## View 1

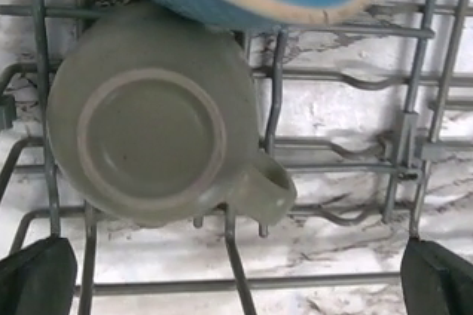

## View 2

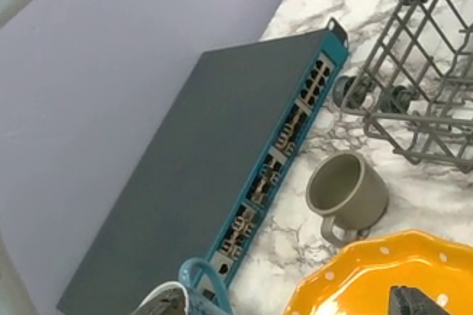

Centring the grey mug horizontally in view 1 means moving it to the right.
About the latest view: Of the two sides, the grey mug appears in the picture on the right.
